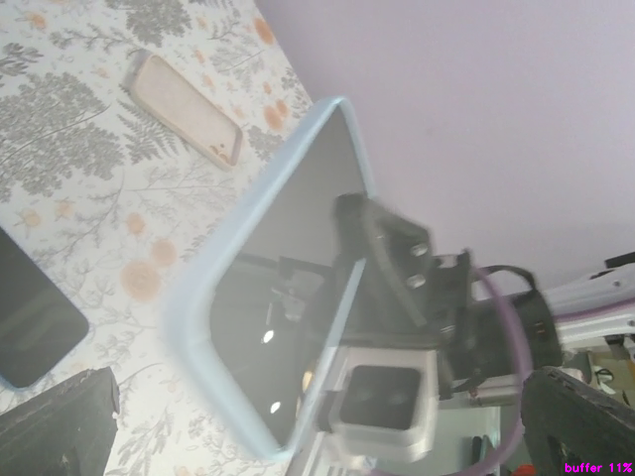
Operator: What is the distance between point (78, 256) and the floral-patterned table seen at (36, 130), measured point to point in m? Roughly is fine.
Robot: ~0.11 m
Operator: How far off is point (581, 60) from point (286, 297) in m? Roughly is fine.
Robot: ~0.73 m
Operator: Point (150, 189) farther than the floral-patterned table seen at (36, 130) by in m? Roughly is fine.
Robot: ~0.08 m
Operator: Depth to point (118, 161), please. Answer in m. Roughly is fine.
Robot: ~0.42 m
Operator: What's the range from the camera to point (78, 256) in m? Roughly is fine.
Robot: ~0.36 m
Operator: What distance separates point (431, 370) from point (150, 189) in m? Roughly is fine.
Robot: ~0.33 m
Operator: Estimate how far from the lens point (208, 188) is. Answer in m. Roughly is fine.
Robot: ~0.51 m
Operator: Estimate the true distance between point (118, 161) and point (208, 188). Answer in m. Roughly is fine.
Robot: ~0.11 m
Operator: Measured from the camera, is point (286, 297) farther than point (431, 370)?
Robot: no
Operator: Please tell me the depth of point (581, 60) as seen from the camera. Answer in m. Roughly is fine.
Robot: ~0.67 m
